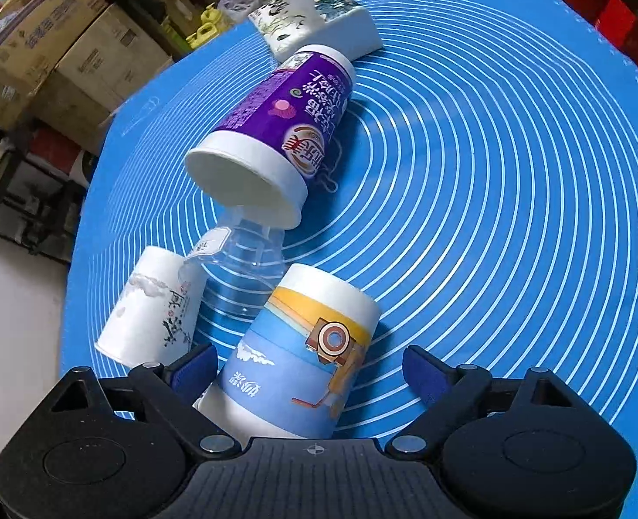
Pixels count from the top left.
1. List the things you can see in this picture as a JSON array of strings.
["purple and white paper cup", "white paper cup with a dark floral print", "paper cup with a blue and orange picture", "clear plastic cup", "white item with a leafy print", "blue surface with white rings", "black gripper with blue finger pads", "cardboard boxes"]
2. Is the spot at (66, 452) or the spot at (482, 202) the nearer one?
spot at (66, 452)
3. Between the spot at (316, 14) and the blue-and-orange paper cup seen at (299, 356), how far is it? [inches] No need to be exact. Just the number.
10
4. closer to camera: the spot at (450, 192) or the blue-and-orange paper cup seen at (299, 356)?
blue-and-orange paper cup seen at (299, 356)
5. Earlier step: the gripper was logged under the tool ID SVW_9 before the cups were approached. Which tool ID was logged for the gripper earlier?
The gripper was logged under the tool ID SVW_9.
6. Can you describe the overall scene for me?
Several paper cups and a clear plastic cup lie together on a round blue surface patterned with thin white concentric rings. A black gripper with two blue-padded fingers reaches in from the bottom of the view. Cardboard boxes and other clutter are visible in the background at the upper left.
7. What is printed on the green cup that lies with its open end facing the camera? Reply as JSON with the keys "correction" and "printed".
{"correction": "The cup lying with its open end facing the camera is purple and white, not green.", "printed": "white lettering, a pink flower shape and a round logo"}
